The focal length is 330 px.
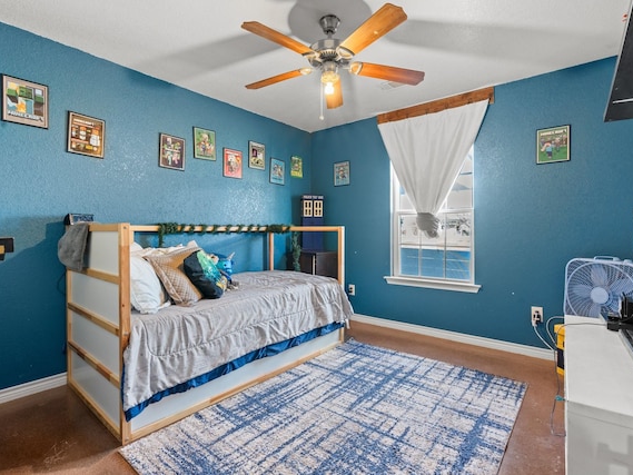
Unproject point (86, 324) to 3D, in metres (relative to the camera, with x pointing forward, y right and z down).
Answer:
(2.06, -1.45, 0.55)

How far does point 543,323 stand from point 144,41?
3790 millimetres

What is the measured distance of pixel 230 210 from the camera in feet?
11.2

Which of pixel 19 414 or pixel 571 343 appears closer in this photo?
pixel 571 343

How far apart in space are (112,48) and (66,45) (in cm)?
30

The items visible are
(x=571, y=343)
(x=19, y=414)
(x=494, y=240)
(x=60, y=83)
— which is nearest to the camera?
(x=571, y=343)

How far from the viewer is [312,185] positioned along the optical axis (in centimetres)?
437

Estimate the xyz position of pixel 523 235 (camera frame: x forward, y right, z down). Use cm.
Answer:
(285, 182, -2)

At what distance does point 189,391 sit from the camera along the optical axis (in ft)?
6.25

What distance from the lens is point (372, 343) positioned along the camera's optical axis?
312 centimetres

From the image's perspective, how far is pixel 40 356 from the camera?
7.31 ft

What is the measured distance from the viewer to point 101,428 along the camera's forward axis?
178 cm

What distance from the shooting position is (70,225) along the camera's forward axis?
2.23 m

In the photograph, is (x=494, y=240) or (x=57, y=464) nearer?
(x=57, y=464)

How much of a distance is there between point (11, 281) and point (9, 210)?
0.46 meters

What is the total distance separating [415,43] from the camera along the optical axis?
2.26 meters

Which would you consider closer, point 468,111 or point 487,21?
point 487,21

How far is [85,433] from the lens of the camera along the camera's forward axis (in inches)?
68.6

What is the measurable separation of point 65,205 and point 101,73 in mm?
1033

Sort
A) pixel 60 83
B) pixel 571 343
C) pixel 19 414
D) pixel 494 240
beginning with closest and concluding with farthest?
1. pixel 571 343
2. pixel 19 414
3. pixel 60 83
4. pixel 494 240

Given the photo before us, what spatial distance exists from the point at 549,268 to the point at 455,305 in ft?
2.80

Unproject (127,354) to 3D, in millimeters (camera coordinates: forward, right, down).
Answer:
(1613, -934, 577)

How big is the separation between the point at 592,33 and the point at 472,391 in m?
2.49
